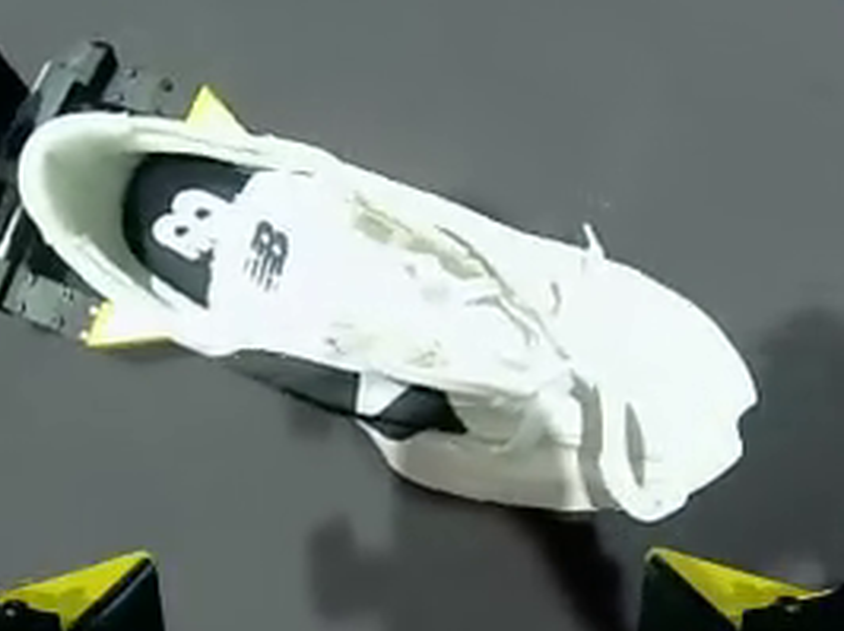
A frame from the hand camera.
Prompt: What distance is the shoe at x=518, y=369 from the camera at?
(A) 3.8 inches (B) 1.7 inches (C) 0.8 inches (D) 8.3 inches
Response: D

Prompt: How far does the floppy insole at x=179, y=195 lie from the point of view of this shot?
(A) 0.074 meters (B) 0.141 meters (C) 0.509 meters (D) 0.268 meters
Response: D

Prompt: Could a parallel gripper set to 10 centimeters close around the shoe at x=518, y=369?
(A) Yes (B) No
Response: A

